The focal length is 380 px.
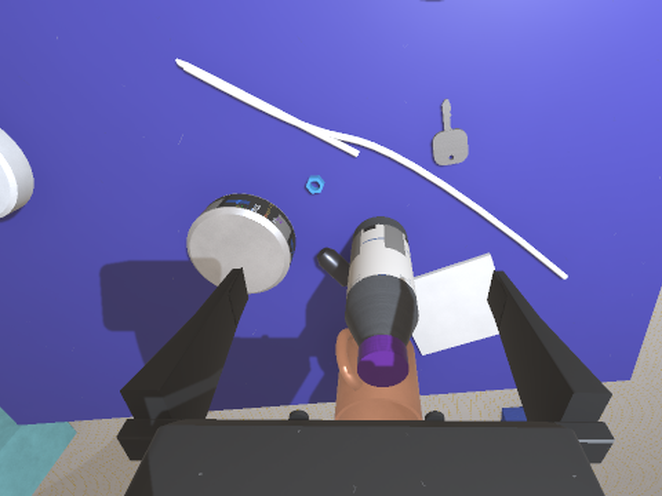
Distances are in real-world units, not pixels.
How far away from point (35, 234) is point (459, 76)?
392mm

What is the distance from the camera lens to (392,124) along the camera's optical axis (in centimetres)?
28.8

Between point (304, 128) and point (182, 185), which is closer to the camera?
point (304, 128)

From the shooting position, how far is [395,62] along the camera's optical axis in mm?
266

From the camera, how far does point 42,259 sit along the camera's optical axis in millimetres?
391

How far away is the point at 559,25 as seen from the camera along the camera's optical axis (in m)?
0.242

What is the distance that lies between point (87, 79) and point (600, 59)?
14.48 inches

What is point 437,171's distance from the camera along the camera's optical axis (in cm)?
30.3

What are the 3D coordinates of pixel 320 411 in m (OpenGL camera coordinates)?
(-0.035, -0.662, -1.553)

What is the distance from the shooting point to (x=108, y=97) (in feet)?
0.994

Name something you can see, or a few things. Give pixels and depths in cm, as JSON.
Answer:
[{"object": "plug", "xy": [334, 265], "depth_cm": 33.8}, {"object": "tile", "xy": [454, 305], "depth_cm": 36.6}, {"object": "nut", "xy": [317, 179], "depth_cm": 31.1}, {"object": "key", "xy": [450, 141], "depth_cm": 28.6}, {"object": "can", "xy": [242, 241], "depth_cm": 31.6}, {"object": "mug", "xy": [370, 393], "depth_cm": 32.7}]

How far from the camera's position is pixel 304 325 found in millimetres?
404

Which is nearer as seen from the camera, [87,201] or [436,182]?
[436,182]

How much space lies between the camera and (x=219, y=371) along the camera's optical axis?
0.143 metres

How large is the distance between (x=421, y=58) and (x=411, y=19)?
0.025 meters

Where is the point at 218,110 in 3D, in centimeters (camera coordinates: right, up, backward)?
(-8.3, 10.4, -29.9)

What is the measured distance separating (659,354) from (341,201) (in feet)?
5.039
